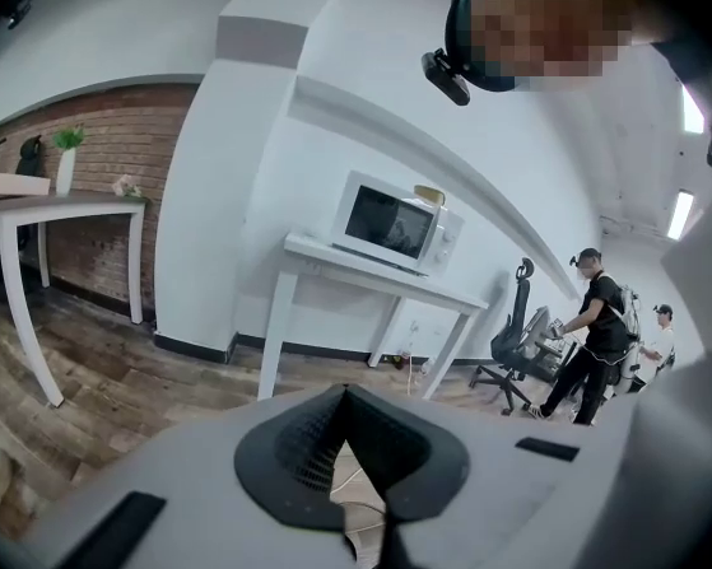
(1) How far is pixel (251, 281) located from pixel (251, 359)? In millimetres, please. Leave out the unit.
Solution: 455
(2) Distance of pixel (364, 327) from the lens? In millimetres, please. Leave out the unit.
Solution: 1267
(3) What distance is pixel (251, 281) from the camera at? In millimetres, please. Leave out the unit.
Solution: 969
